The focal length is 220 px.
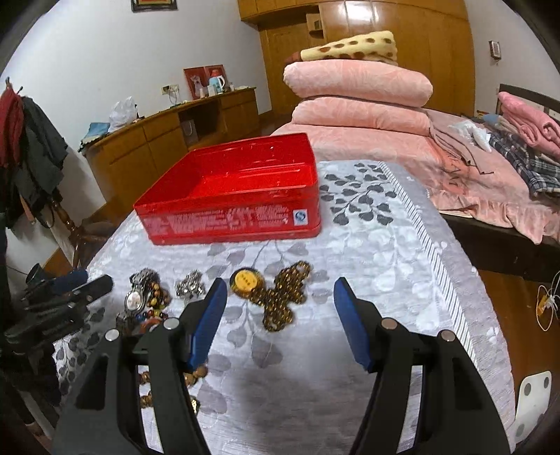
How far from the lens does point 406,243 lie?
0.715 ft

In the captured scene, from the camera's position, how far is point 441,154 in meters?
0.576

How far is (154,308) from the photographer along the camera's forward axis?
187 mm

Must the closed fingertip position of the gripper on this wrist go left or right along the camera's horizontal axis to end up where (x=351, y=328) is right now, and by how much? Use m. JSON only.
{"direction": "right", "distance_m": 0.029}

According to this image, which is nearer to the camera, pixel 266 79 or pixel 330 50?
pixel 330 50

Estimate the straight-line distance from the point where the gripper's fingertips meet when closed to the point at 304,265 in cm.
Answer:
7.2

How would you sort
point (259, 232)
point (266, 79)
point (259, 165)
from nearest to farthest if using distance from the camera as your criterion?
point (259, 232) → point (259, 165) → point (266, 79)

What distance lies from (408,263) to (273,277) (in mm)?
144

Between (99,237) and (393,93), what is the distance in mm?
1881

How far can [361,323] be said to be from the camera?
73 millimetres

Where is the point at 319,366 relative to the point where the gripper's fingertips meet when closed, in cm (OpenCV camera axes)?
(2.8, 6.7, 0.8)

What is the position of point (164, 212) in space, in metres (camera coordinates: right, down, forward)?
(-0.144, -0.021, 0.238)

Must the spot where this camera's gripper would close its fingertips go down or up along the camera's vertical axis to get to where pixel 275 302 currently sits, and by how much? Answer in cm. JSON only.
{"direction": "down", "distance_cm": 2.7}

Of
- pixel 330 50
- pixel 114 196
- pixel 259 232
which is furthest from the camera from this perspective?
pixel 114 196

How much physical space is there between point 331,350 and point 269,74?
13.958 ft

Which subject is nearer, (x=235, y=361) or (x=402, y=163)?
(x=235, y=361)

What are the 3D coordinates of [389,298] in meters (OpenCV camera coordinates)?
(0.099, 0.063, 0.171)

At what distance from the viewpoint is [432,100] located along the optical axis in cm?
206.4

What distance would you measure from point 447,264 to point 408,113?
792 mm

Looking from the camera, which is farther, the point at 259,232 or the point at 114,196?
the point at 114,196

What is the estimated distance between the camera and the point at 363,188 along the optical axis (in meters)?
0.319

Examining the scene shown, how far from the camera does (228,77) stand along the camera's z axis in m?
2.465

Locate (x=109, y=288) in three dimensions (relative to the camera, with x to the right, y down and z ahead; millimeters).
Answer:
(-167, 58, 154)

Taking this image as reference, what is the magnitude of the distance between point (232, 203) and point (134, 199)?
61.11 inches

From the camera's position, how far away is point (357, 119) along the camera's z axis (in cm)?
76.8

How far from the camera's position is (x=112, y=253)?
10.82 inches

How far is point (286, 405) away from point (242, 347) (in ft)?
0.202
